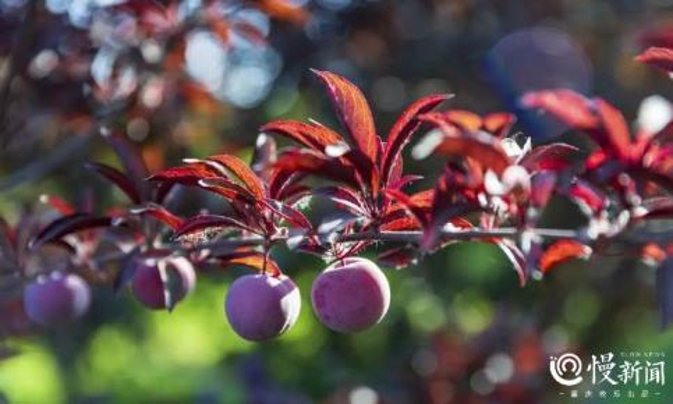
Q: Width across the small unripe fruit at [351, 296], please. Use cm. Return JSON.
A: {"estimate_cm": 2.8}
Q: At what distance from the camera does the small unripe fruit at [351, 296] appear, in cm? Return JSON.
A: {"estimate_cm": 55.5}
Q: Depth estimate for the red leaf at [353, 112], please. Use cm. Return JSON.
A: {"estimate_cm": 51.9}
